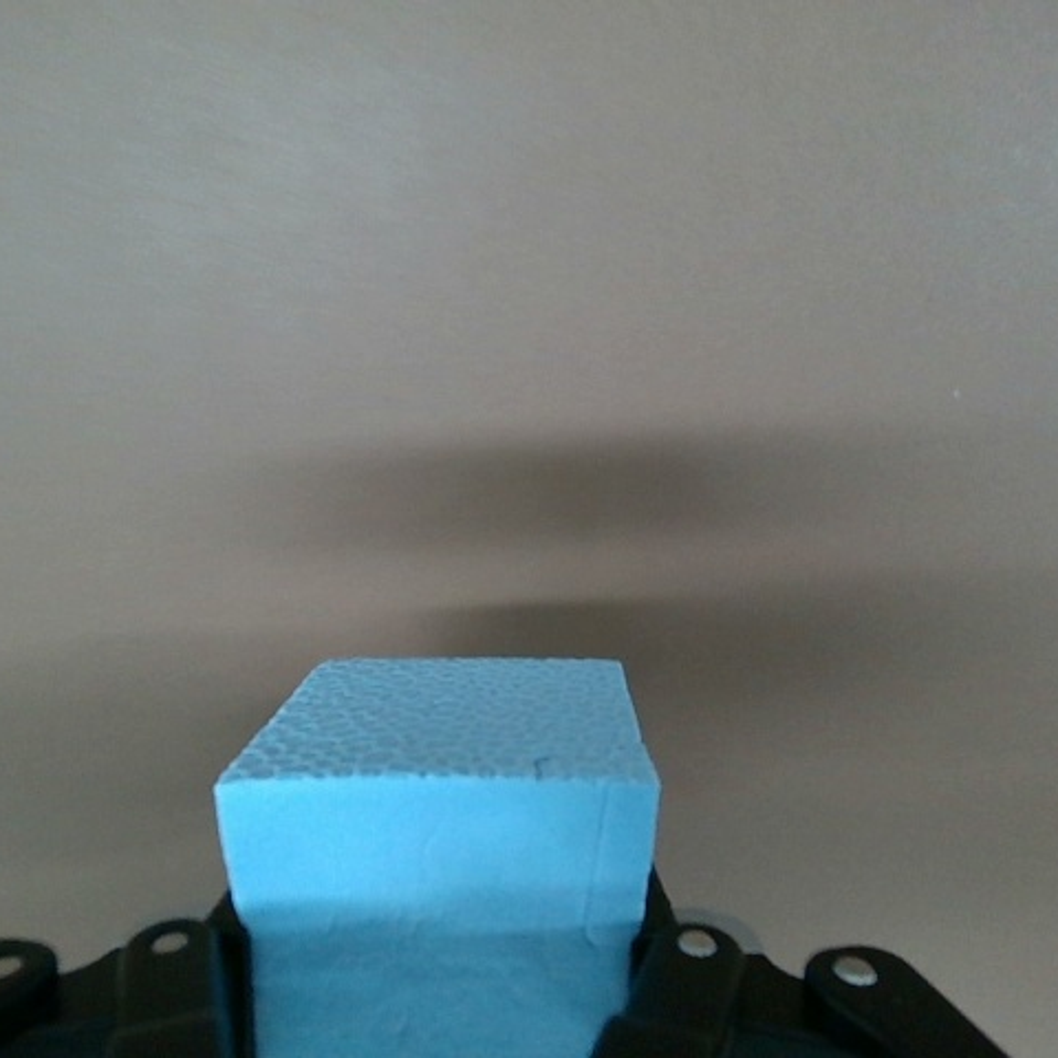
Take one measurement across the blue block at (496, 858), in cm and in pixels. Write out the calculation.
True size ≈ 6.0 cm
Edge pixels: (225, 858), (651, 858)
Size in the image = 651 − 225 = 426 px
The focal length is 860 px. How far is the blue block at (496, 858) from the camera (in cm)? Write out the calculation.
Depth = focal length × true size / size in the image = 860 × 6.0 / 426 = 12.1 cm
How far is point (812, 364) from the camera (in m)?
0.257
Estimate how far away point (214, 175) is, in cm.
22.7
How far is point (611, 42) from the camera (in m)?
0.227
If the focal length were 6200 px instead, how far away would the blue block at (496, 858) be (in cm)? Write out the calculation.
Depth = focal length × true size / size in the image = 6200 × 6.0 / 426 = 87.3 cm
